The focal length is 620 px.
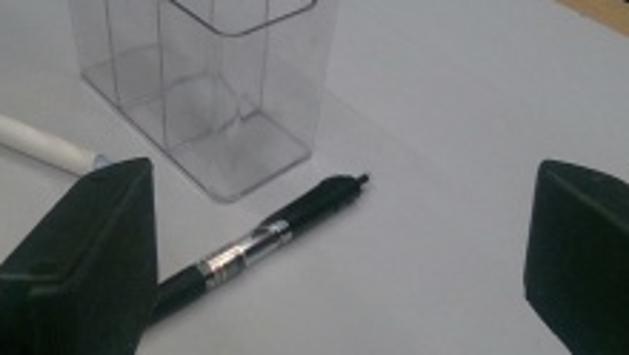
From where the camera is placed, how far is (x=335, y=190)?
0.912ft

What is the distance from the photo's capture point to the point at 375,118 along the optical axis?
333 millimetres

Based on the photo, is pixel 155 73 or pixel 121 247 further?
pixel 155 73

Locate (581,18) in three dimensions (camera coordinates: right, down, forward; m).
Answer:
(0.187, -0.112, 0.445)

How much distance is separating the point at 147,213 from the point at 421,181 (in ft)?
0.732

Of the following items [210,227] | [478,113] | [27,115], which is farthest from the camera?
[478,113]

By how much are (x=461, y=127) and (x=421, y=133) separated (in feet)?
0.078

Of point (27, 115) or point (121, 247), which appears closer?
point (121, 247)

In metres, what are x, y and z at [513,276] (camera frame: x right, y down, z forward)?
(0.083, 0.041, 0.268)

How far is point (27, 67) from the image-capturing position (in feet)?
1.068

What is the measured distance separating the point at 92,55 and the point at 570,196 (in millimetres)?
264

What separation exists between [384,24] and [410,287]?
0.209 m

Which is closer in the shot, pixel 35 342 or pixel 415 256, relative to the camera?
pixel 35 342

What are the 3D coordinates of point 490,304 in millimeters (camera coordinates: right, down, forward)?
(70, 51, 256)

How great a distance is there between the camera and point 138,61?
266mm

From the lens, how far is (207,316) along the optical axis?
0.765ft

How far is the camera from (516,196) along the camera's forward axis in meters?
0.304

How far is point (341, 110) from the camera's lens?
33.5 cm

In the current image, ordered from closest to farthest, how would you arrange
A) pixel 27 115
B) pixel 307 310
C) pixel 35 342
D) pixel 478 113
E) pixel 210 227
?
pixel 35 342
pixel 307 310
pixel 210 227
pixel 27 115
pixel 478 113

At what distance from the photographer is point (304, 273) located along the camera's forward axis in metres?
0.253

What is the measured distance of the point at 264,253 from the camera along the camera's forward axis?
0.254 m

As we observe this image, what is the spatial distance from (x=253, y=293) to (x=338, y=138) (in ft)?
0.346
